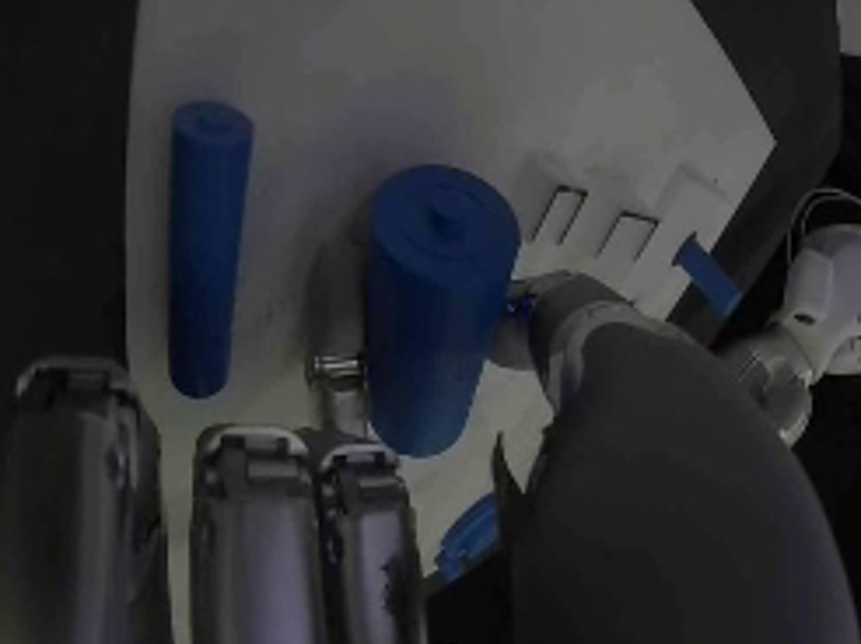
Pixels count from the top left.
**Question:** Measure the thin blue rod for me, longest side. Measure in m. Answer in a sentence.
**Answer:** The longest measurement of the thin blue rod is around 0.052 m.

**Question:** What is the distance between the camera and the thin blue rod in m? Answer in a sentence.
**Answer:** The depth of the thin blue rod is 0.082 m.

